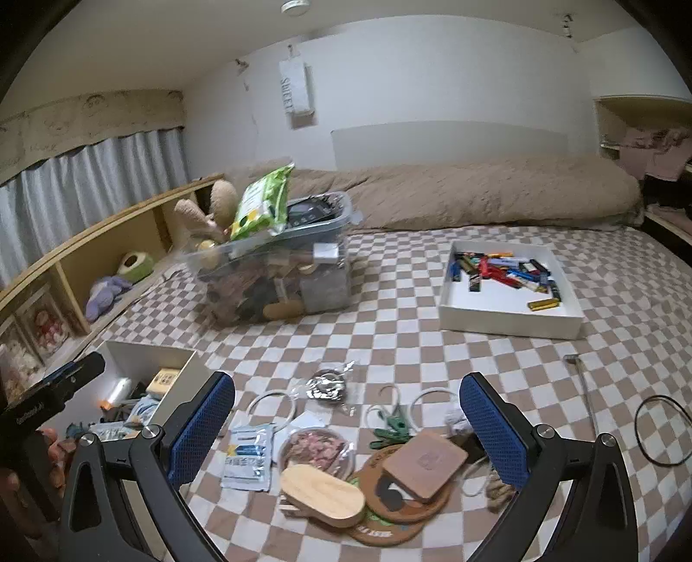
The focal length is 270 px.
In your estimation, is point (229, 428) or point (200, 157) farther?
point (200, 157)

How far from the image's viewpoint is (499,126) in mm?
875

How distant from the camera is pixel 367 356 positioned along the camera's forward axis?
42.3 cm

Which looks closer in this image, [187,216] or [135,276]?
[187,216]

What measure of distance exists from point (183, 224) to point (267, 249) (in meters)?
0.222

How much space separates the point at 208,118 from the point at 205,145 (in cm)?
16.4

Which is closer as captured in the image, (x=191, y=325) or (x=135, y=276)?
(x=191, y=325)

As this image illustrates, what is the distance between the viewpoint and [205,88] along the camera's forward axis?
97.2 centimetres

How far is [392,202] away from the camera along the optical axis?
899 millimetres

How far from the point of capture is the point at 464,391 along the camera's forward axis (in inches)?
4.03

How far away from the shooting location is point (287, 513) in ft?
0.675

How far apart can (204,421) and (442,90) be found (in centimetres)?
131.4

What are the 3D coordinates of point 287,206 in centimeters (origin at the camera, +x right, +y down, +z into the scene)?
(-12.7, -18.9, 52.3)

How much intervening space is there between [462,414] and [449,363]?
0.136 meters

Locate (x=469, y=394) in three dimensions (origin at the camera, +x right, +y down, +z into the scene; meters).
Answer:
(0.050, 0.040, 0.098)

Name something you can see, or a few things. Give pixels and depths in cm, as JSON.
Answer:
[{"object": "tan leather square", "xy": [426, 467], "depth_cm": 22.0}]

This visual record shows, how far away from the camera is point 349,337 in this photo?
0.473m

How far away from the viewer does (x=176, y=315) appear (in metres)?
0.623
